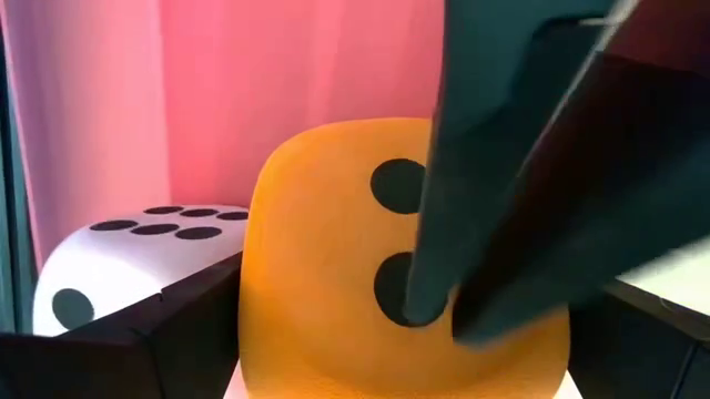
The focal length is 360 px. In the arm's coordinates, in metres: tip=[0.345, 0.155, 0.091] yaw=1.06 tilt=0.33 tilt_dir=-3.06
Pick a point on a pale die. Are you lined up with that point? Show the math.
Pale die: at (145, 249)
Where the gripper would land: (391, 265)
Offset right in the image ≈ -0.090 m
Offset up in the image ≈ 0.000 m
Image right, in the arm's axes = (cos(yaw), sin(yaw)) = (cos(1.06), sin(1.06)) = (0.489, 0.872)
Image up, in the arm's axes = (-sin(yaw), cos(yaw)) = (-0.872, 0.489)
Move = offset right · image right + offset up · image up = -0.090 · (0.489, 0.872) + 0.000 · (-0.872, 0.489) = (-0.044, -0.078) m
Goal = tip + move = (0.345, 0.155) + (-0.044, -0.078) = (0.301, 0.077) m
Length of the move = √((-0.044)² + (-0.078)²) = 0.090 m
Lined up (within 0.02 m)? 0.090 ≥ 0.02, so no
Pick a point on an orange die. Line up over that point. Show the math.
Orange die: at (332, 276)
Where the gripper would land: (391, 265)
Offset right in the image ≈ -0.010 m
Offset up in the image ≈ 0.005 m (measured in the arm's xy plane; from this camera angle, the point appears below the landing spot)
Image right, in the arm's axes = (cos(yaw), sin(yaw)) = (cos(1.06), sin(1.06)) = (0.489, 0.872)
Image up, in the arm's axes = (-sin(yaw), cos(yaw)) = (-0.872, 0.489)
Move = offset right · image right + offset up · image up = -0.010 · (0.489, 0.872) + 0.005 · (-0.872, 0.489) = (-0.009, -0.006) m
Goal = tip + move = (0.345, 0.155) + (-0.009, -0.006) = (0.336, 0.149) m
Length of the move = √((-0.009)² + (-0.006)²) = 0.011 m
Lined up before the move (within 0.02 m)? 0.011 < 0.02, so yes
